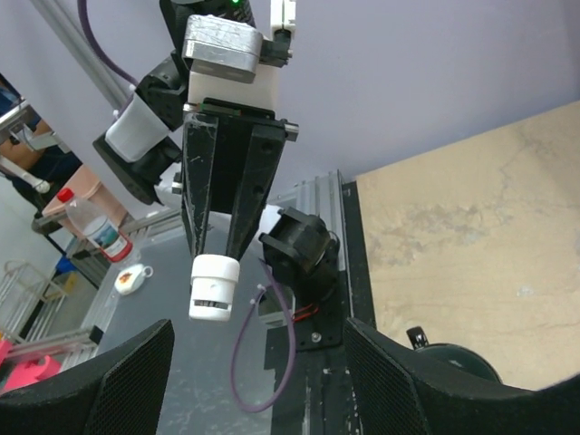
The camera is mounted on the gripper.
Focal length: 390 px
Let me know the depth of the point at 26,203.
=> Approximately 274.2 centimetres.
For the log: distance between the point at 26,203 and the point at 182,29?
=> Approximately 306.4 centimetres.
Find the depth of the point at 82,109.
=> Approximately 87.1 centimetres.
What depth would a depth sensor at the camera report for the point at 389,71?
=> Approximately 69.2 centimetres.
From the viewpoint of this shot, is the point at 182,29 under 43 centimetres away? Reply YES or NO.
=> YES.
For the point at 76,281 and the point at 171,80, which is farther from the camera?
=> The point at 76,281.
